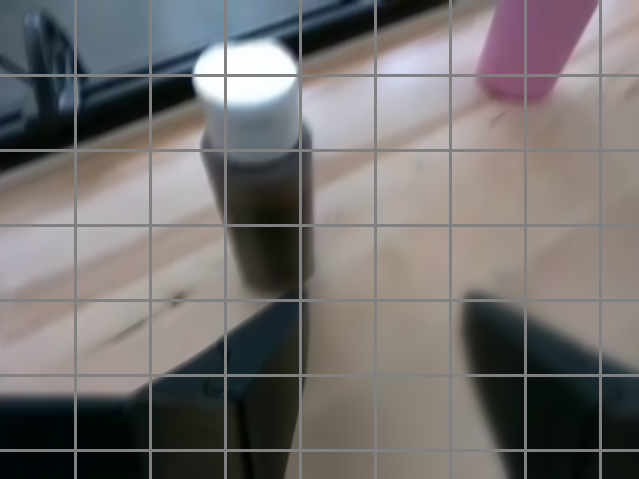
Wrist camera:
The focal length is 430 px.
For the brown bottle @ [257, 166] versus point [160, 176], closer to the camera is the brown bottle @ [257, 166].
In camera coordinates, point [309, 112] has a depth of 269 millimeters.
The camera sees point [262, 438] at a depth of 70 millimeters.
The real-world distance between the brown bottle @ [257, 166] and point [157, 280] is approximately 97 millimeters.
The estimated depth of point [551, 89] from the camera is 266 millimeters.
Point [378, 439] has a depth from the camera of 161 millimeters.
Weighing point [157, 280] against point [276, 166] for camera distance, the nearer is point [276, 166].
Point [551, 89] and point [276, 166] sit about 222 millimeters from each other.
